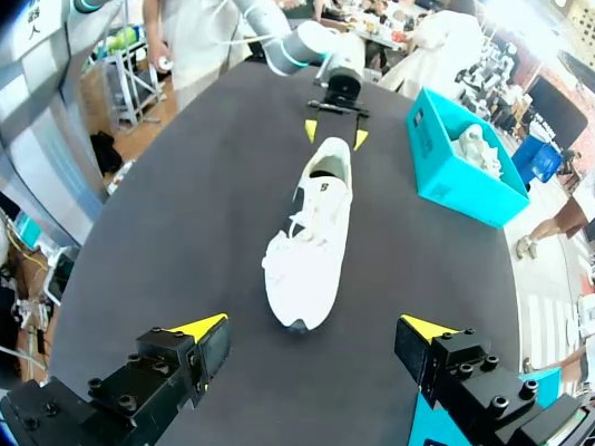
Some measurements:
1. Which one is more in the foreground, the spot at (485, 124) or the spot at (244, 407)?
The spot at (244, 407)
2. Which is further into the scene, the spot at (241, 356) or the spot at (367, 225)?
The spot at (367, 225)
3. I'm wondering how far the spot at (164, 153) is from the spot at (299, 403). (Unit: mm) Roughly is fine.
539 mm
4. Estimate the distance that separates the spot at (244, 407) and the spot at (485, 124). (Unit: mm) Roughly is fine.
992 mm
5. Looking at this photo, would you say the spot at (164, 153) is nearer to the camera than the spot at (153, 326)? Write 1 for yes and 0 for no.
0
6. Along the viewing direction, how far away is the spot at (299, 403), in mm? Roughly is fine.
251 mm
